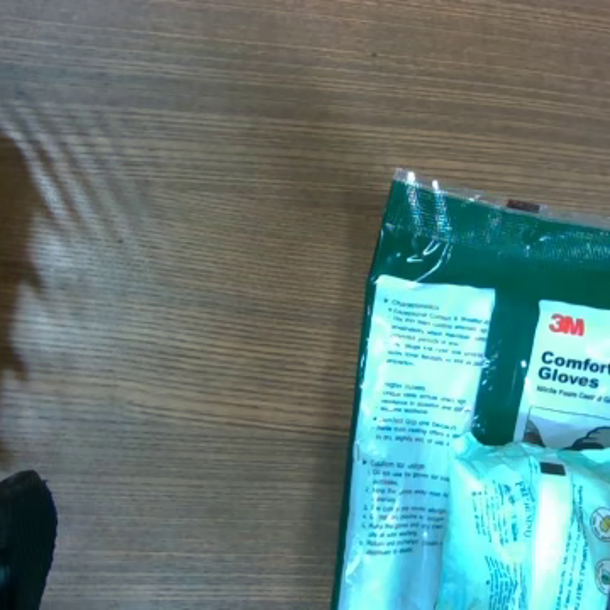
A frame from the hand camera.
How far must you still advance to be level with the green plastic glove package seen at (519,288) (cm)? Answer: Along the tool axis, the green plastic glove package seen at (519,288) sits beyond the tool tip by 14.4cm.
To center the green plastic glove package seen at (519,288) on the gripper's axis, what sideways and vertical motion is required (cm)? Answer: To center the green plastic glove package seen at (519,288) on the tool axis, the gripper moves 6.5cm to the right and 2.5cm down.
